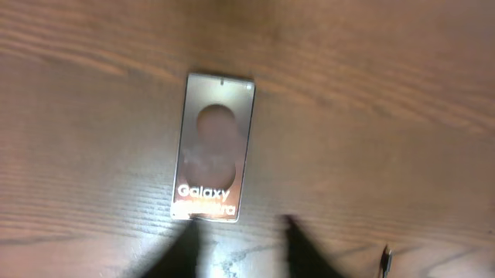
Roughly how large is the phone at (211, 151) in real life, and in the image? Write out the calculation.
True size ≈ 16.0 cm
Edges: (203, 217), (222, 76)
Size in the image = √((222 - 203)² + (217 - 76)²) = 142 px
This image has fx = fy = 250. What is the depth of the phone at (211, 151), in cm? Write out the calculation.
Depth = focal length × true size / size in the image = 250 × 16.0 / 142 = 28.2 cm
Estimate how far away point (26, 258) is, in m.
0.262
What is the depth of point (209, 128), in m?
0.280
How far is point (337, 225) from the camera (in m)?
0.337
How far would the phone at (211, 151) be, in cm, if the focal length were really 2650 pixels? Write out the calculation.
Depth = focal length × true size / size in the image = 2650 × 16.0 / 142 = 298.6 cm
